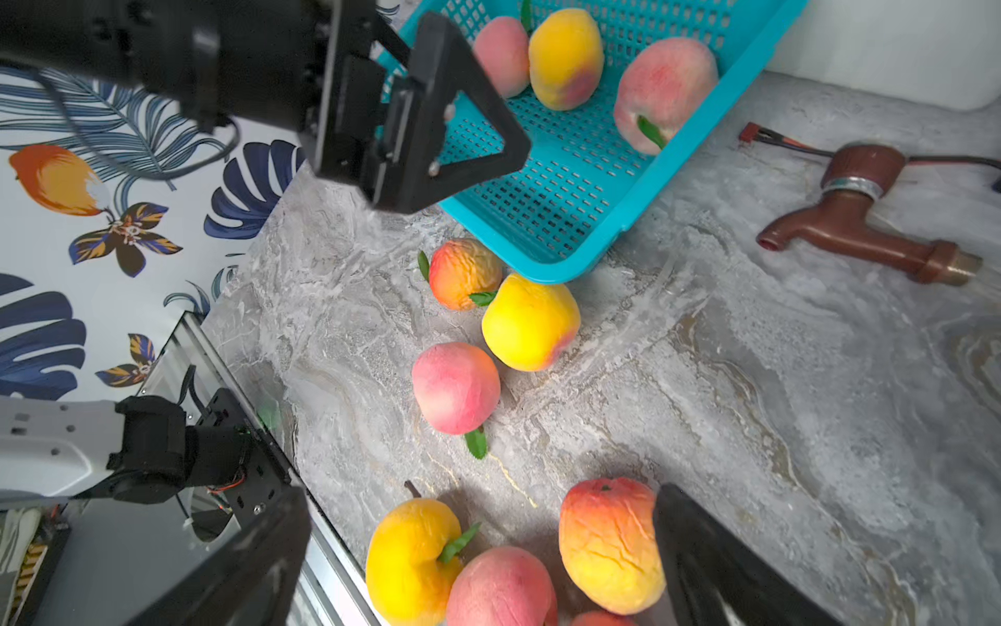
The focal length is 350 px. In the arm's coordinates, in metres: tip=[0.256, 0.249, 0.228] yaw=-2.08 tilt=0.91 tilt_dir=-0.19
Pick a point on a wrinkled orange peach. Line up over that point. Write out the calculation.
Wrinkled orange peach: pixel (609, 541)
Going straight down, the gripper lands at: (583, 478)
Gap right in the image ≈ 0.017 m
Gap up in the image ≈ -0.031 m
Image right, in the arm's axes = (cos(yaw), sin(yaw)) = (cos(-2.08), sin(-2.08)) = (-0.487, -0.873)
Image up, in the arm's axes = (-sin(yaw), cos(yaw)) = (0.873, -0.487)
Move = gap right · image right + gap up · image up = 0.017 · (-0.487, -0.873) + (-0.031) · (0.873, -0.487) = (-0.035, 0.000) m
Target = tip + move = (0.256, 0.249) + (-0.035, 0.000) = (0.221, 0.249) m
Distance to move = √((-0.035)² + 0.000²) = 0.035 m
Lined up before moving (within 0.02 m)? 0.035 ≥ 0.02, so no
